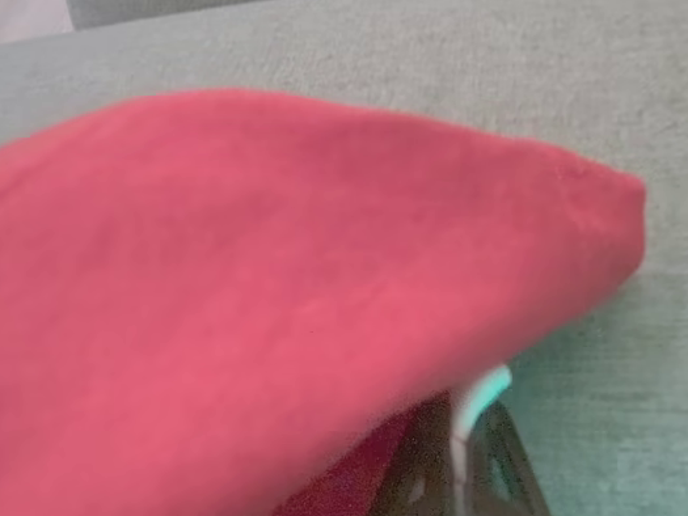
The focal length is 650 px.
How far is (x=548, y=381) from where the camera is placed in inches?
4.04

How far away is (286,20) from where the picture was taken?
0.213 metres

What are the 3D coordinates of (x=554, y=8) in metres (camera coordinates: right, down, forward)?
(0.057, -0.067, 0.180)

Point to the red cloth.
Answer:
(135,342)

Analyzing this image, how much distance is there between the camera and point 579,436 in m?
0.095

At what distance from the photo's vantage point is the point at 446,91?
0.541 feet

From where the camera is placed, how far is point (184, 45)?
0.216 metres

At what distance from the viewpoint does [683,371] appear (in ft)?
0.321

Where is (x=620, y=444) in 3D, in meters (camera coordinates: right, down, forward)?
(0.043, 0.029, 0.093)

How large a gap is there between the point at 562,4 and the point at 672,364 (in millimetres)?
119

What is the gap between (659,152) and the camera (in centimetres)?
13.2

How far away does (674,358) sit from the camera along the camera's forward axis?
10.0cm
